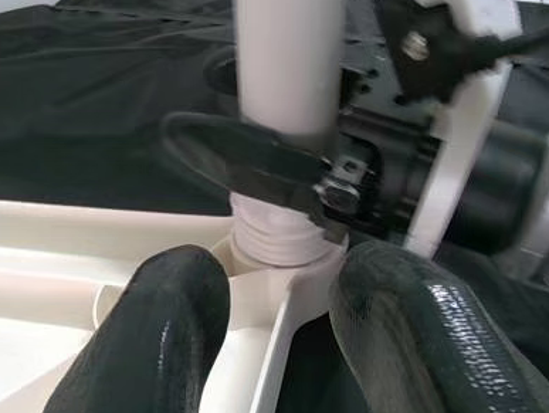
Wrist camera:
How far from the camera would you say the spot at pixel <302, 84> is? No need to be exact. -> 193 millimetres, roughly.
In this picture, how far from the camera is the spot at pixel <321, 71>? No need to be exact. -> Maybe 192 millimetres.
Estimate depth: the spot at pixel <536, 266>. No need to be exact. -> 189 millimetres or so.
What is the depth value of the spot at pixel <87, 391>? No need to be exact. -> It's roughly 61 millimetres from the lens.
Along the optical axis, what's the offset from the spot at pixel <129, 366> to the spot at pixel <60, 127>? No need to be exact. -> It's 392 millimetres deeper.
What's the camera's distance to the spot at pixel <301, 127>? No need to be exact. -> About 199 millimetres.
